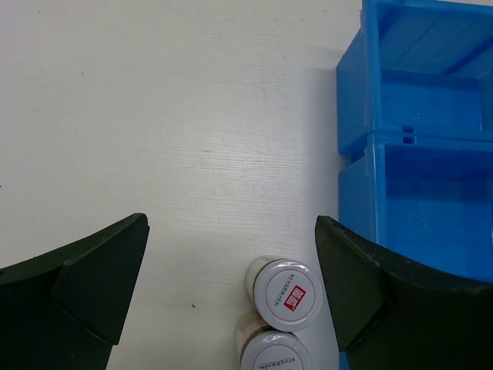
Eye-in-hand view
| forward gripper travel left to the jar located at (285,289) (inches) | 0.7 |
| gripper lateral delta to the jar located at (285,289) (inches; use signs: + is right) | 1.8 |
